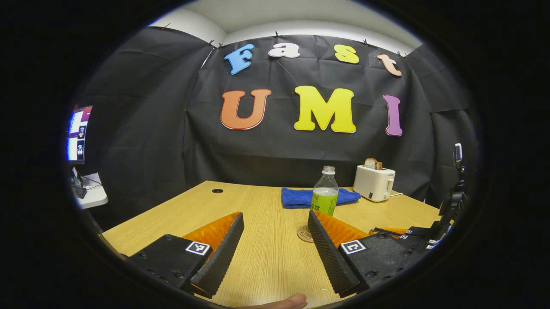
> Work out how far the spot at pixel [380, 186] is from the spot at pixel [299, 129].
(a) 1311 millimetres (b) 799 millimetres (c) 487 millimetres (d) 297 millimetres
c
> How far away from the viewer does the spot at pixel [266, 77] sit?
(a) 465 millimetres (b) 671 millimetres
b
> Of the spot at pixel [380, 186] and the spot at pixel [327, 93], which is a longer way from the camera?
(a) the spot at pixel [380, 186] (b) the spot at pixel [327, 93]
b
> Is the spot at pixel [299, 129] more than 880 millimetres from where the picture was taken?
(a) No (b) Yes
a
